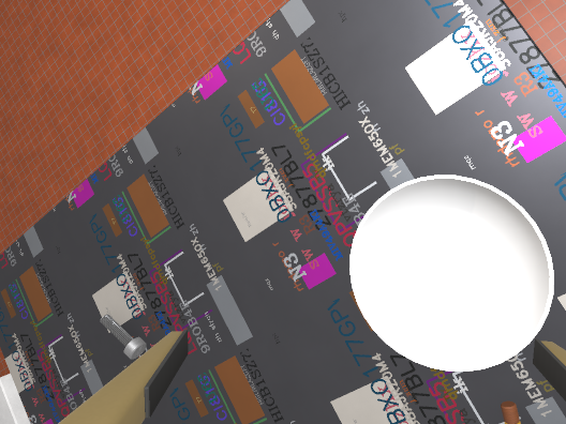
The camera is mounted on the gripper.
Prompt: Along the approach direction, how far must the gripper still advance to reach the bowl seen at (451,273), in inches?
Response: 10.4 in.

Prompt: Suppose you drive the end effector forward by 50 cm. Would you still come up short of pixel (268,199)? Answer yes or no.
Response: No.

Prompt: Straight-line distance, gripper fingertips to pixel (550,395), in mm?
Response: 330 mm.

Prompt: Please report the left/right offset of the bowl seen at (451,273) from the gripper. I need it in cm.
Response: Right by 10.0 cm.

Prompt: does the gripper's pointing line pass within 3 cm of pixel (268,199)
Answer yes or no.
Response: No.

